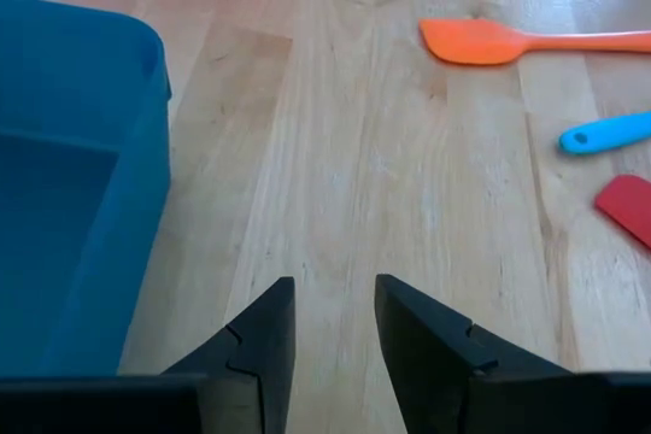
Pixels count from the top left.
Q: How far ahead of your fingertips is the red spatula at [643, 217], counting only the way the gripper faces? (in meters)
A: 0.090 meters
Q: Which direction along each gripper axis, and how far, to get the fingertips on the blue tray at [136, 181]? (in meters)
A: 0.060 meters to the left, 0.025 meters up, 0.023 meters forward
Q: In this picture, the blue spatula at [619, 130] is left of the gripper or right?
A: right
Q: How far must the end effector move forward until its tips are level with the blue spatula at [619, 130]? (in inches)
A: 4.9 inches
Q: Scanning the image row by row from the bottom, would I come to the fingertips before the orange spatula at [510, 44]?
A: yes
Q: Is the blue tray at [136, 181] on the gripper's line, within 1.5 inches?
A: no
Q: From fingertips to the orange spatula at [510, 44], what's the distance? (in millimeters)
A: 224 millimeters
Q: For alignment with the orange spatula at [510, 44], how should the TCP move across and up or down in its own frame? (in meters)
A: 0.124 meters to the right, 0.077 meters up
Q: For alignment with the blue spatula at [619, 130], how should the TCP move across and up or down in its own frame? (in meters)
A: 0.170 meters to the right, 0.029 meters up
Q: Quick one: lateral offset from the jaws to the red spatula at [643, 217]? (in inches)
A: 6.6 inches to the right
